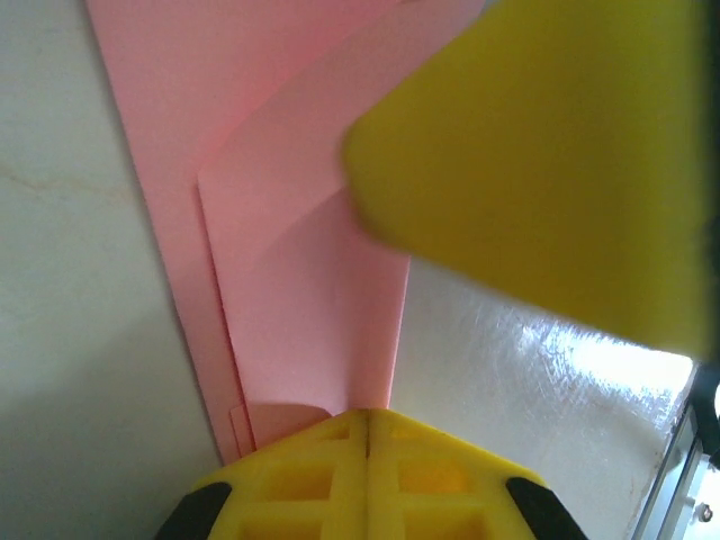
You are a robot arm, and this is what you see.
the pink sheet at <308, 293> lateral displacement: 0.012 m to the left
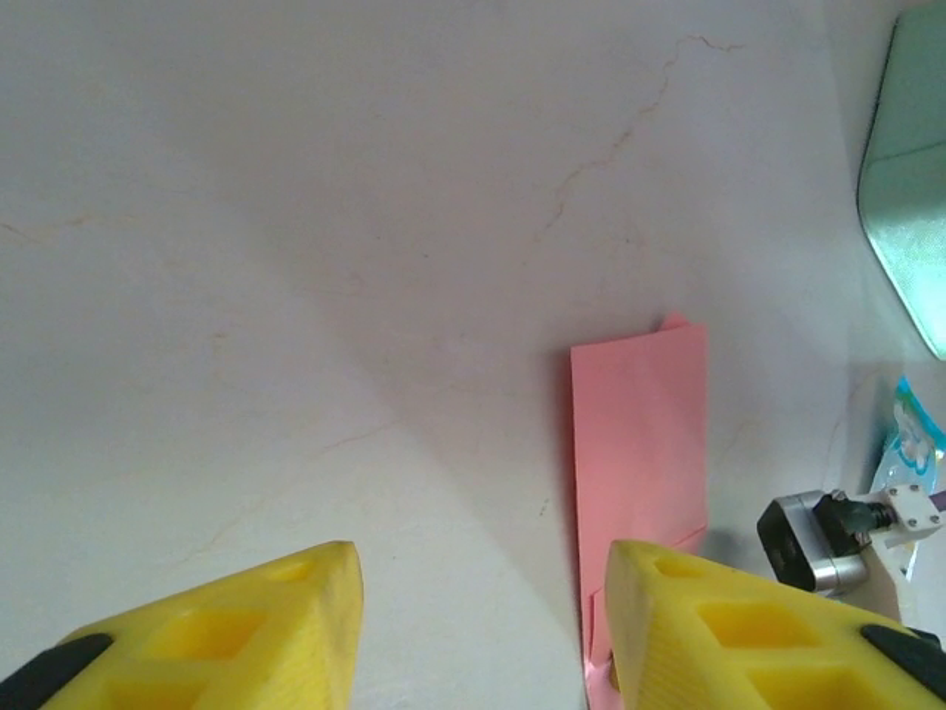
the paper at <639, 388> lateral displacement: 0.073 m to the right
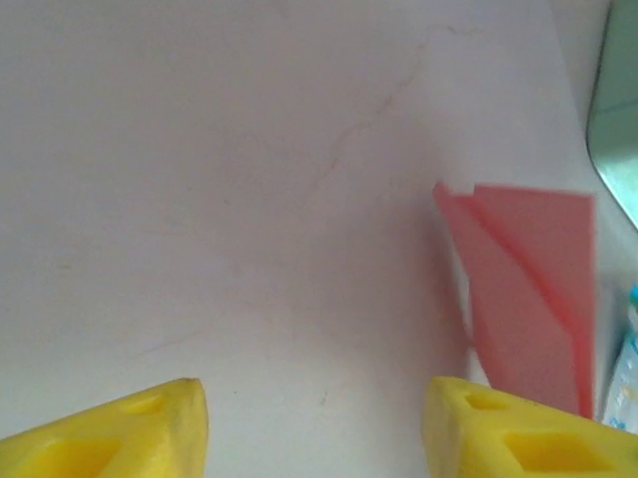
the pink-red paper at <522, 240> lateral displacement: 0.108 m to the right
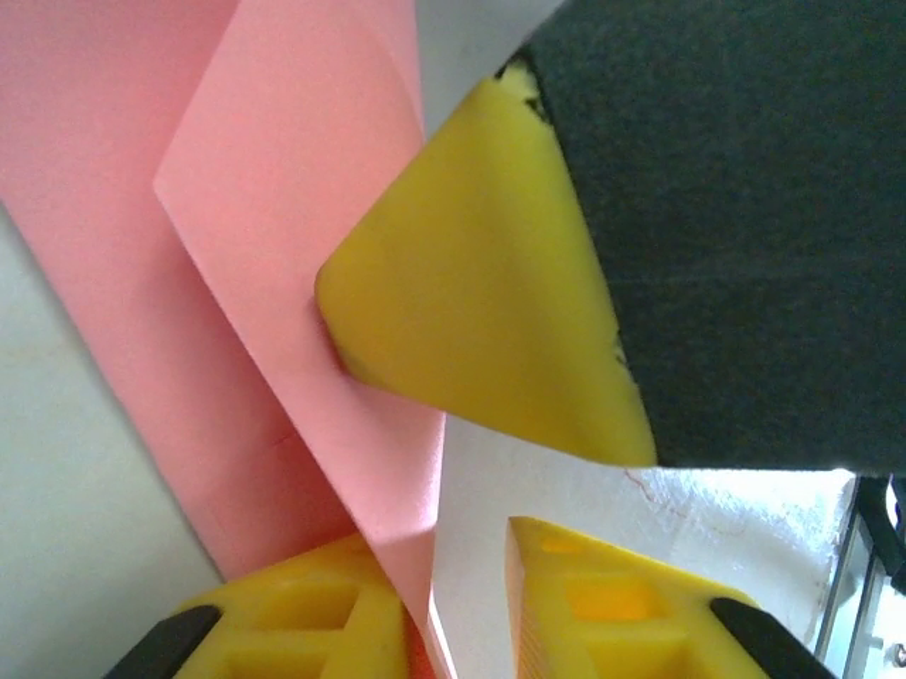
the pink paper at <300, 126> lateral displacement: 0.026 m to the left
